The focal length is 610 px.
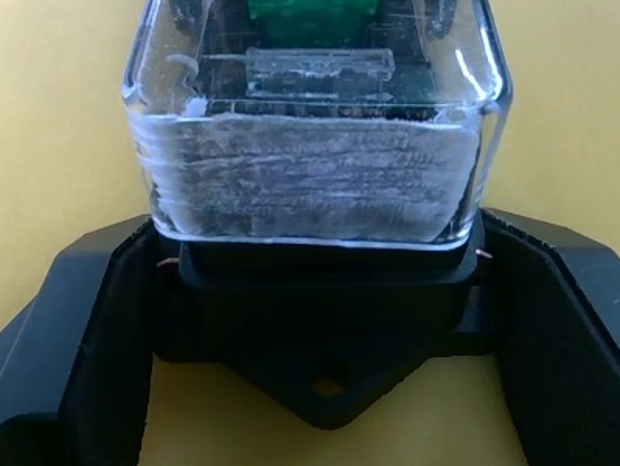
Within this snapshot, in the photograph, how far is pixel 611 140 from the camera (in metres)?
0.12

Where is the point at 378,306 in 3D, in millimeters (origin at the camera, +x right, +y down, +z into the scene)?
(8, 9, 79)

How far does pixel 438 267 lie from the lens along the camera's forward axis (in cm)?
7.7

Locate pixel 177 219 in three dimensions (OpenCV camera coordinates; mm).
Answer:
(-17, -2, 77)

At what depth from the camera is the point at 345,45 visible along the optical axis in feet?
0.27

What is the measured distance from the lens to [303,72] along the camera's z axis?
69mm

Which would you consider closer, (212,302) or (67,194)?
(212,302)

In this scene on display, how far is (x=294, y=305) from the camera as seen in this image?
0.08 m

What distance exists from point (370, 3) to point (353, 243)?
34 mm

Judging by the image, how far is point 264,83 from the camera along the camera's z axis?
7.2cm

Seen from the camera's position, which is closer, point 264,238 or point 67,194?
point 264,238

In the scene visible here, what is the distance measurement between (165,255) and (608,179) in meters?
0.08

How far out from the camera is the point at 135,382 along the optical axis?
0.255ft

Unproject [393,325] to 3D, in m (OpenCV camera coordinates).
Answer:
(0.011, 0.012, 0.082)

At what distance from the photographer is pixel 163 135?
0.07m

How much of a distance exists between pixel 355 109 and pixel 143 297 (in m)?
0.04

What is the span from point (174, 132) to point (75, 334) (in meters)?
0.02

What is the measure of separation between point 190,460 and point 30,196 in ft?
0.20

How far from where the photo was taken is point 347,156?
6.9 cm

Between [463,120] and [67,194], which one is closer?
[463,120]
